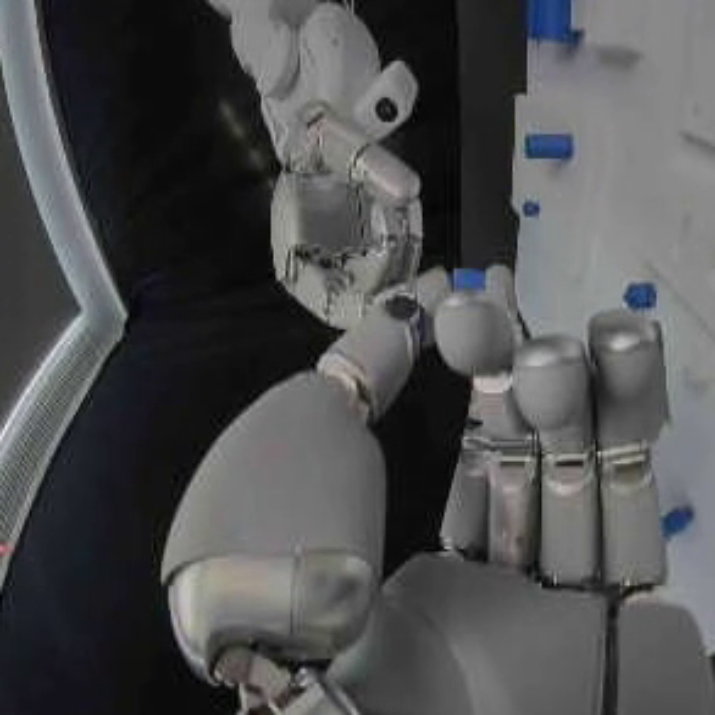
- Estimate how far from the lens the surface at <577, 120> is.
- 18.5 centimetres
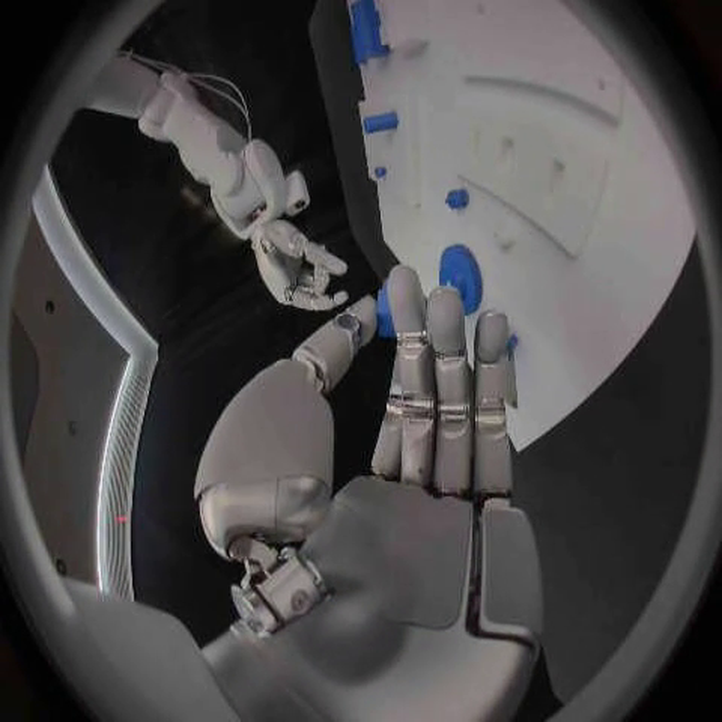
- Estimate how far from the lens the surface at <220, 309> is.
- 123.9 centimetres
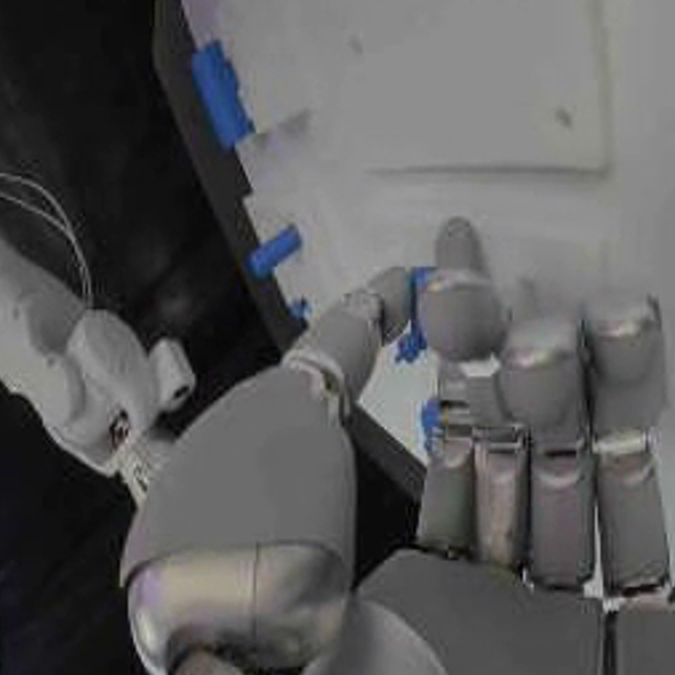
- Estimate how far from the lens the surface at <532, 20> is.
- 6.5 centimetres
